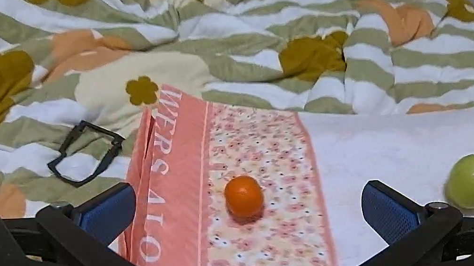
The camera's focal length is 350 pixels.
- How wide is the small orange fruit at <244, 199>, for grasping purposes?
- About 3.3 cm.
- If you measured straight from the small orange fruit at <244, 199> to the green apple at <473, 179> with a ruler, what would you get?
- About 22.1 cm.
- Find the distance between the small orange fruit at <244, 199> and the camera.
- About 29.4 cm.
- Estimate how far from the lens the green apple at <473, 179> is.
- About 28.6 cm.
